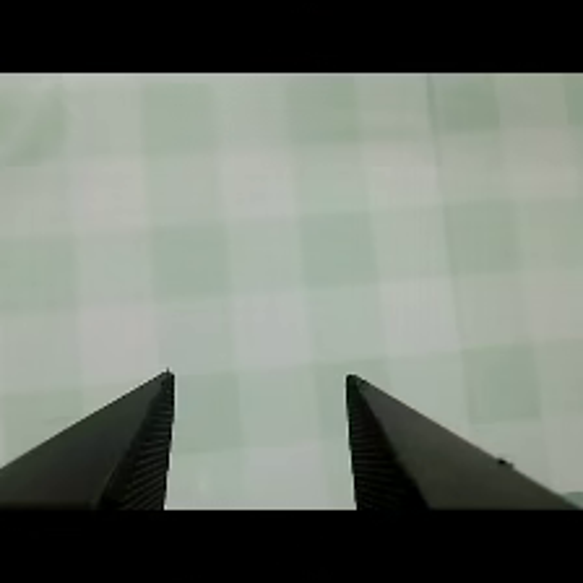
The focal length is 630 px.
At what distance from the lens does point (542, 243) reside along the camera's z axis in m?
0.337

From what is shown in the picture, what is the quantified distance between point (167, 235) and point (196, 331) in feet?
0.173

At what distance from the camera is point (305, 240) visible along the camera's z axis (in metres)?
0.331

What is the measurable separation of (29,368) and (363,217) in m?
0.189

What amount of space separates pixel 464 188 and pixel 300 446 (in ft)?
0.537

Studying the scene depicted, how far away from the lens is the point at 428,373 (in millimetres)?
324

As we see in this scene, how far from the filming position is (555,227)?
1.112ft

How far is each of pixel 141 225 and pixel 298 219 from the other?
0.082m

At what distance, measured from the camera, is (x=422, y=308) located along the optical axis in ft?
1.079

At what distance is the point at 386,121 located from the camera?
1.124 feet

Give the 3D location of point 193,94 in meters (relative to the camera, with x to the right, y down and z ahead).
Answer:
(-0.042, -0.112, 0.338)

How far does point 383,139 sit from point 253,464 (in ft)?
0.611

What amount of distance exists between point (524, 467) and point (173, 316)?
19.6cm

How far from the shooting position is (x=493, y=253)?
33.5cm

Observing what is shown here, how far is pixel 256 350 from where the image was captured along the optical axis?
1.054ft

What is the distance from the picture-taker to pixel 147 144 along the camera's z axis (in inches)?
13.10

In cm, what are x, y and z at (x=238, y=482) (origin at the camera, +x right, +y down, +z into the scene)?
(-1.7, 9.0, 31.1)

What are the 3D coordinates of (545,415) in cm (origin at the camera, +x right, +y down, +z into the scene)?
(14.2, 5.9, 32.4)
